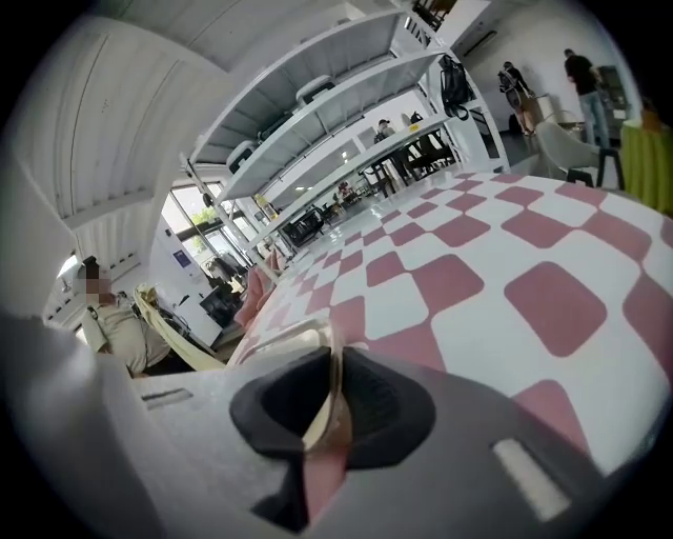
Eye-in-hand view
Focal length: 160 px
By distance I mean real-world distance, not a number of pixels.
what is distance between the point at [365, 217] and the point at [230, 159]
~1217 mm.

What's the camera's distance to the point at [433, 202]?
~362 mm.

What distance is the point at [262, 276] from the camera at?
~1973 mm.

